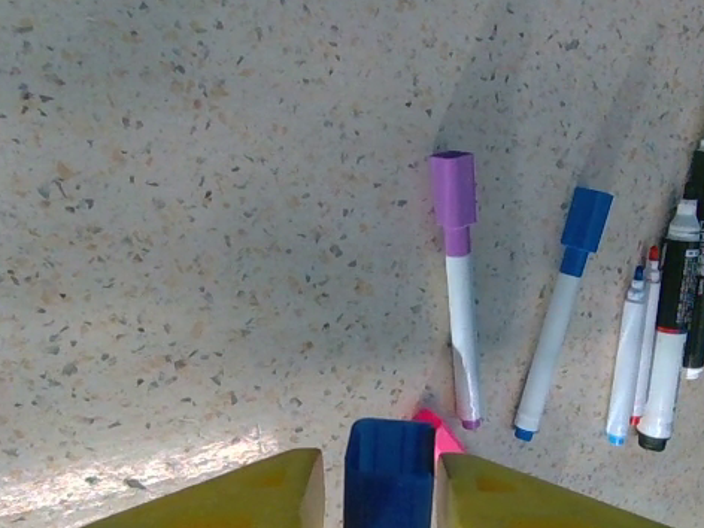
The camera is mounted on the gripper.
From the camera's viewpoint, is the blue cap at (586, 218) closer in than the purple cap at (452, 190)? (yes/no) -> no
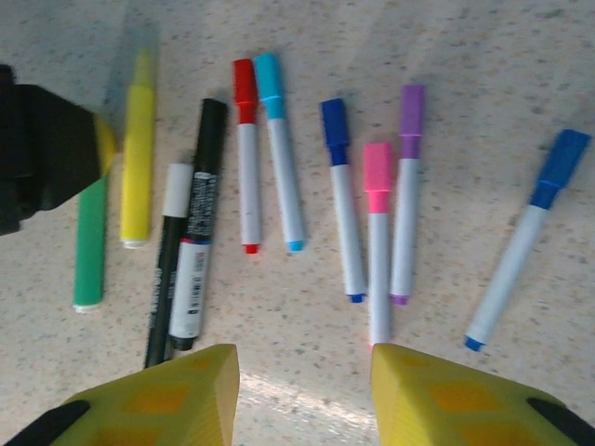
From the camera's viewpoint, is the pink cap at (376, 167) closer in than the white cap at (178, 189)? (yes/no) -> yes
